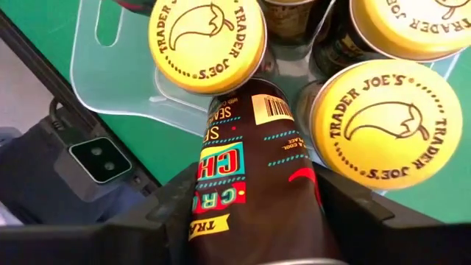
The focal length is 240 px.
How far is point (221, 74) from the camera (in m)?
0.09
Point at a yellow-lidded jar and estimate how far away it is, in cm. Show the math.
Position in the image: (208, 37)
Endpoints: (150, 47), (265, 47)
Apparent size = 265 - 150 = 115 px
Actual size: about 4.9 cm
Distance from the camera = focal length * actual size / apparent size = 240 * 4.9 / 115 = 10.2 cm
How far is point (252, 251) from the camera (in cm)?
6.2
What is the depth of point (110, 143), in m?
0.23
